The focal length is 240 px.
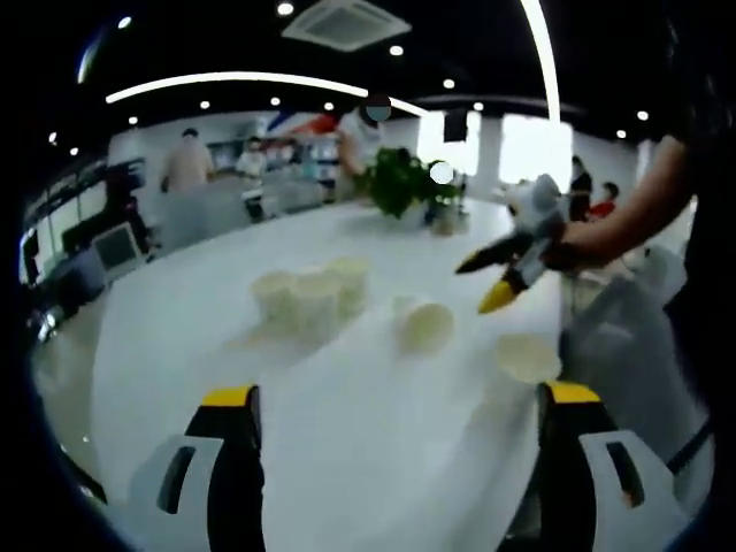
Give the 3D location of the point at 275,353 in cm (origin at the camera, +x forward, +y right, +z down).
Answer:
(31.9, -17.1, 10.4)

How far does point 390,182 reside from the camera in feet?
2.571

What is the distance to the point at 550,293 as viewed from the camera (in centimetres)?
50.1

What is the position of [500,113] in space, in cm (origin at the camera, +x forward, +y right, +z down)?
(405.2, 238.7, -372.1)

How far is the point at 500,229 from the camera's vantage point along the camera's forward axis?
3.382 ft

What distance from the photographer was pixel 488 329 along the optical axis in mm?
386

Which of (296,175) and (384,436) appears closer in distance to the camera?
(384,436)

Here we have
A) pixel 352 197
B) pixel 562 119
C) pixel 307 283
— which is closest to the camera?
pixel 307 283

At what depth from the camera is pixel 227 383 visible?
0.834ft

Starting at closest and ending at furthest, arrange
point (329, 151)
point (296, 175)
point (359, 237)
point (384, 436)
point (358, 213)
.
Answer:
point (384, 436), point (359, 237), point (358, 213), point (296, 175), point (329, 151)

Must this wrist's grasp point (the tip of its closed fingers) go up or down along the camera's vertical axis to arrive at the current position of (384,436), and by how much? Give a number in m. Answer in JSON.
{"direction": "down", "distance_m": 0.110}

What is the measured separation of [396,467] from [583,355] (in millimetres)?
305

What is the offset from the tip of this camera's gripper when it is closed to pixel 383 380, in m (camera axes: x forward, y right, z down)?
(0.169, -0.009, 0.073)

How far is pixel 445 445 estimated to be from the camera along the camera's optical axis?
0.208 m

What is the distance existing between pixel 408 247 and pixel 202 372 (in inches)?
24.61

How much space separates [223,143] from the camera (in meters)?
3.257

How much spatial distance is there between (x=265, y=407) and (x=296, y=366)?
0.257ft

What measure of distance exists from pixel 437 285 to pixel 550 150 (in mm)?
5353

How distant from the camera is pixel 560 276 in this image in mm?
593

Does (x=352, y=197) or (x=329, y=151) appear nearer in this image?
(x=352, y=197)

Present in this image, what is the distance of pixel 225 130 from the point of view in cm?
319.6

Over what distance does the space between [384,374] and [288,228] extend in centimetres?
84.6

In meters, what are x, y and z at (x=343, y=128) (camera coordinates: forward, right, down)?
(1.393, -0.331, -1.039)

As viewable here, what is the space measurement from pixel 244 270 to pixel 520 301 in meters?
0.673

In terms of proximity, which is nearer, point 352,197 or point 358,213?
point 358,213

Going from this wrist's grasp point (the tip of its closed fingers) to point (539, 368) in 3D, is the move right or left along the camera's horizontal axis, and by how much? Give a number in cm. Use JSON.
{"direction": "right", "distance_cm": 14.3}

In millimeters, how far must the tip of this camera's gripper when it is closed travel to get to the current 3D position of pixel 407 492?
147
